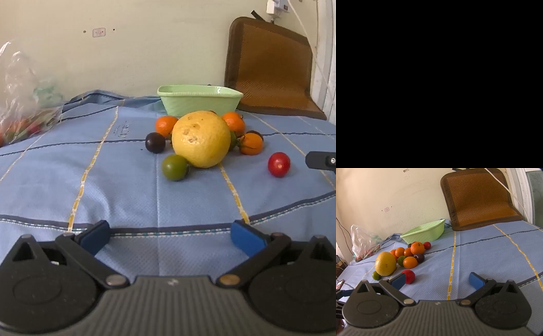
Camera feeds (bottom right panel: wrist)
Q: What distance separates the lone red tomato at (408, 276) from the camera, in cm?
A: The camera is 18 cm from the lone red tomato at (408, 276).
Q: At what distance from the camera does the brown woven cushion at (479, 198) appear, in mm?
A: It's about 397 mm away.
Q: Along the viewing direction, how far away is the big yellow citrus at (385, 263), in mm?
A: Maybe 216 mm.
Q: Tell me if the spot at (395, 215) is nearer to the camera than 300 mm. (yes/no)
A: No
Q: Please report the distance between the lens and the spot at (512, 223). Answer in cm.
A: The depth is 28 cm.
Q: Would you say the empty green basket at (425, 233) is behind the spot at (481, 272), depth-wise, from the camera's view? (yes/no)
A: Yes
